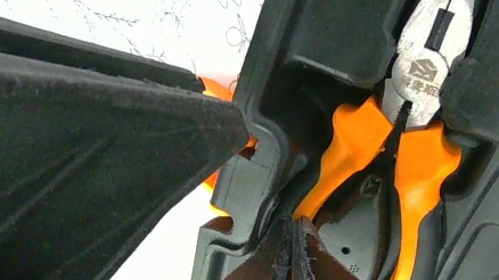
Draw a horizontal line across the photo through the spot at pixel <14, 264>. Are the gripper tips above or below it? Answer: above
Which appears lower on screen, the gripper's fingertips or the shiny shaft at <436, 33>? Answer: the gripper's fingertips
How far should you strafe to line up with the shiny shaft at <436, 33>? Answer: right by 3.7 cm
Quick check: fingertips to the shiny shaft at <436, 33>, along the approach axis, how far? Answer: 2.0 cm
